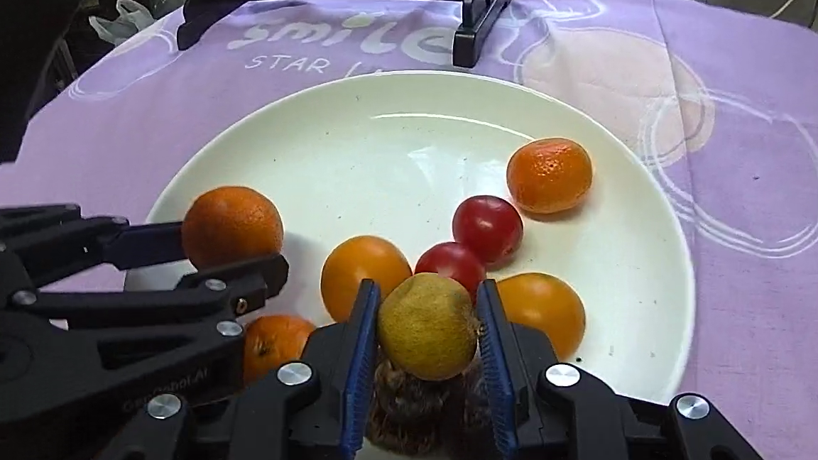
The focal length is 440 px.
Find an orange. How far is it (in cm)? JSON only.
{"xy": [547, 174], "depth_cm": 19.8}
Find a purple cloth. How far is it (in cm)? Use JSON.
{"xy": [764, 100], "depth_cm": 26.1}
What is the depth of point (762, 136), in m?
0.236
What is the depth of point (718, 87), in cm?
27.7
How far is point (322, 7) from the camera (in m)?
0.440
